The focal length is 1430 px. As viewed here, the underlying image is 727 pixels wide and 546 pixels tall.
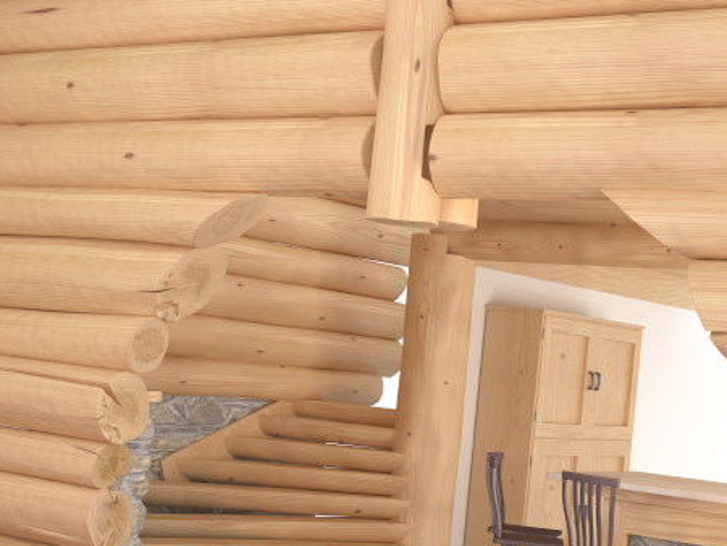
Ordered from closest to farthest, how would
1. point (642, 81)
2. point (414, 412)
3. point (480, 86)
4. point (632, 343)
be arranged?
1. point (642, 81)
2. point (480, 86)
3. point (414, 412)
4. point (632, 343)

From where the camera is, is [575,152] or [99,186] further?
[99,186]

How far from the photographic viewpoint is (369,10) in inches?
318

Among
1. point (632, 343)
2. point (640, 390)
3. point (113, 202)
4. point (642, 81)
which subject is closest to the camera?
point (642, 81)

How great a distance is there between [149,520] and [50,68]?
3.18 meters

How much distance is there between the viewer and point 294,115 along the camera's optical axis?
27.6ft

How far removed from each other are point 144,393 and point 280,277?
3038 millimetres

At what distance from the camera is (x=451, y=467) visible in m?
11.6

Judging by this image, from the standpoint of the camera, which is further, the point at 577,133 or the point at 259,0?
the point at 259,0

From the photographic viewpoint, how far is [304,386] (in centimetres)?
1227

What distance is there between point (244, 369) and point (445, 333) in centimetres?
166

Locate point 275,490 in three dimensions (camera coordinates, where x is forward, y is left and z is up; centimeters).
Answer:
(1122, 69, -170)

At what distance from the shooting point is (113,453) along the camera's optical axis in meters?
9.08

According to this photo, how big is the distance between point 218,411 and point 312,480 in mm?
963

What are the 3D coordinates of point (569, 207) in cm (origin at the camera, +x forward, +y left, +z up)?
(1000, -144, 46)

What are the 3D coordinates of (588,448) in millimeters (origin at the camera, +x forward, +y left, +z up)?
(12575, -2003, -1557)

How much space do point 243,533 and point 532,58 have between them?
4.86 meters

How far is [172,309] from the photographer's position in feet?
29.7

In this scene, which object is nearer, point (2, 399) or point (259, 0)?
point (259, 0)

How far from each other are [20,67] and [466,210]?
3.48 m

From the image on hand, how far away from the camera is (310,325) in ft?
40.8

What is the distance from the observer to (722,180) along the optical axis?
259 inches

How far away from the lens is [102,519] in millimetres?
8940
